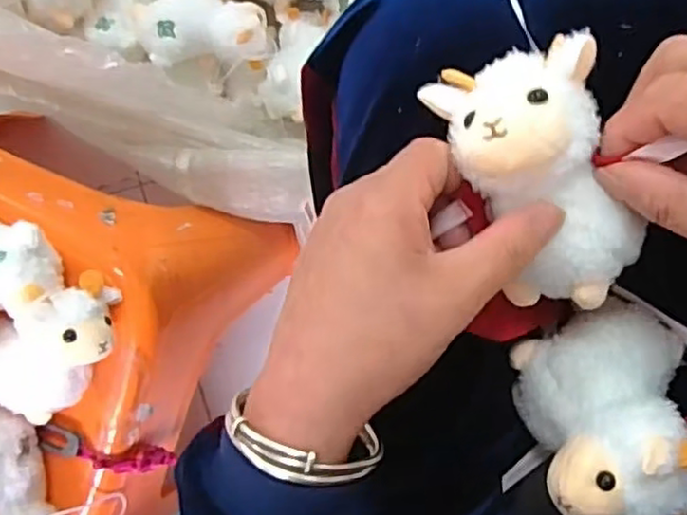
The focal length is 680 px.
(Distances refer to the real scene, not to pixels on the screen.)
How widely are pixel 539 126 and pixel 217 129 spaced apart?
445mm

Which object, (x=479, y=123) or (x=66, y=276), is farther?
(x=66, y=276)

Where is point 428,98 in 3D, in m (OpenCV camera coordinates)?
(0.037, -0.069, 0.294)

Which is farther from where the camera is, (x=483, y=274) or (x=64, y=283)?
(x=64, y=283)

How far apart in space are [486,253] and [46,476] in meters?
0.414

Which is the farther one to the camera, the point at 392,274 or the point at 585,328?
the point at 585,328

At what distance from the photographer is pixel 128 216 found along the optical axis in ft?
1.903

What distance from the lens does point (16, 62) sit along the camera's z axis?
55.1cm

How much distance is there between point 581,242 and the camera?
0.922 ft

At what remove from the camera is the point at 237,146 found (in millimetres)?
652

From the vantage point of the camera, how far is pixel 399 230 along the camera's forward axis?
0.860ft

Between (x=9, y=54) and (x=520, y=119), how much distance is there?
0.447 m

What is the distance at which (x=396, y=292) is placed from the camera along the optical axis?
25.8 centimetres

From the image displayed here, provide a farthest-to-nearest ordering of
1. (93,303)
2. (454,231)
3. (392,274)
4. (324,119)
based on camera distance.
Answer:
(93,303) → (324,119) → (454,231) → (392,274)

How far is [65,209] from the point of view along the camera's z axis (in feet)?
1.746

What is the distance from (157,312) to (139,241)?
0.061 meters

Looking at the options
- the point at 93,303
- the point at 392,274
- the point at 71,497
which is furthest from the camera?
the point at 71,497

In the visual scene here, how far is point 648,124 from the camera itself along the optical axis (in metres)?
0.254

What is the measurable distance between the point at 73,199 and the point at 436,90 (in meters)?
0.363

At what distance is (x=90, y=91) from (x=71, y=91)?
1.9cm

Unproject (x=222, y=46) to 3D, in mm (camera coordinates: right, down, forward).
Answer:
(-121, -211, 688)

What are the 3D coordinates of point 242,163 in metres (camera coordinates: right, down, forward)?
(-0.093, -0.086, 0.631)

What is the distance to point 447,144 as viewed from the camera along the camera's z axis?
0.292 metres
